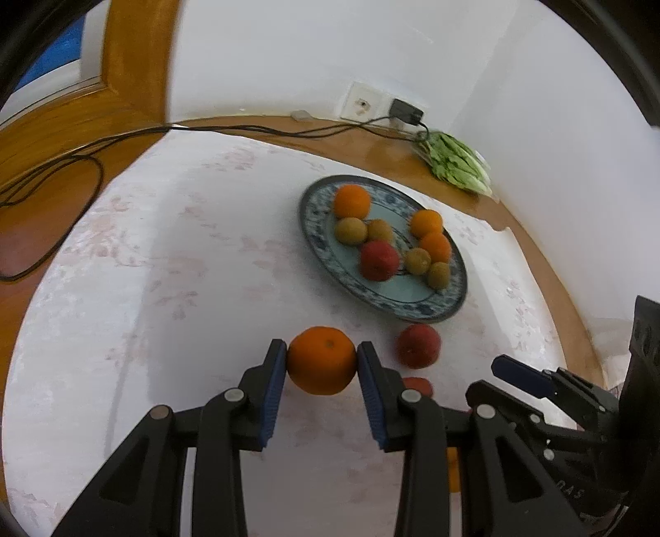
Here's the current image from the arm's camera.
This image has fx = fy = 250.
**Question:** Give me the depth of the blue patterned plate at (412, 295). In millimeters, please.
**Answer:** About 203 millimeters from the camera.

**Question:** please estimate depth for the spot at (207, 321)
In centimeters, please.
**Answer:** Maybe 14.1 centimeters.

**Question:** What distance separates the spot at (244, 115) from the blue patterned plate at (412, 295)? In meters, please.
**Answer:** 0.383 meters or so.

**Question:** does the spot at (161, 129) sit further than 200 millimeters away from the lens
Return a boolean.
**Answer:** True

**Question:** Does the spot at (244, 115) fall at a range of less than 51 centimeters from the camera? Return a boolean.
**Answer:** True

